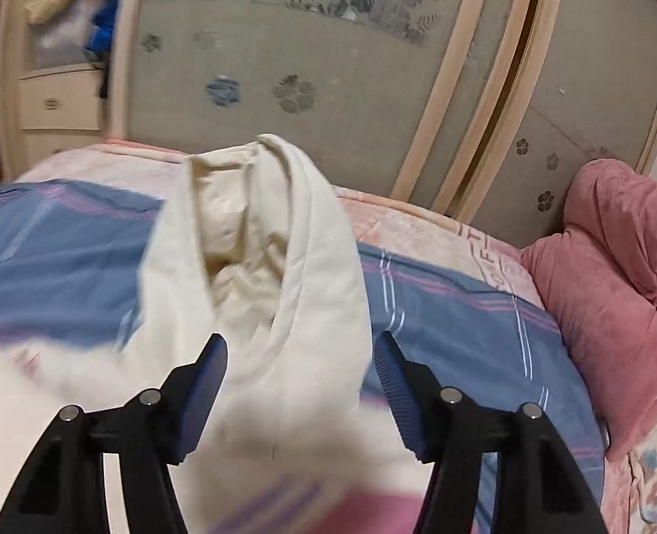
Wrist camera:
Let me know the depth of pixel (134, 150).
56.8 cm.

Pixel (354, 423) is how far from pixel (134, 150)?
72.8 cm.

Work out which of pixel (426, 404) and pixel (431, 316) is closer to the camera.
Pixel (426, 404).

How far is it from pixel (228, 83) over to pixel (98, 246)?
47.8 cm.

how far away is pixel (431, 316) from pixel (426, 404)
38.7 cm.

What distance separates pixel (228, 83) from the camera?
56.3 cm.

Depth of pixel (98, 246) from the viewer?
31.3 cm.

Quick one: depth of pixel (354, 423)?
25.3 cm.

